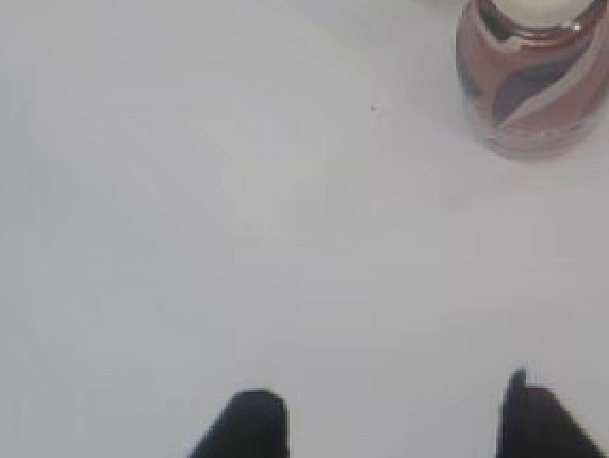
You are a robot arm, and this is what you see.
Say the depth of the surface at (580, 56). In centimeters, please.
It's roughly 30.7 centimeters from the lens.

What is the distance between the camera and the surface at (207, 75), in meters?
Maybe 0.452 meters.

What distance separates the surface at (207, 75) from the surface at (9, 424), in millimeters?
It's about 170 millimeters.

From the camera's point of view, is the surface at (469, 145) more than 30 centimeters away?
Yes

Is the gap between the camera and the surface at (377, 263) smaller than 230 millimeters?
No

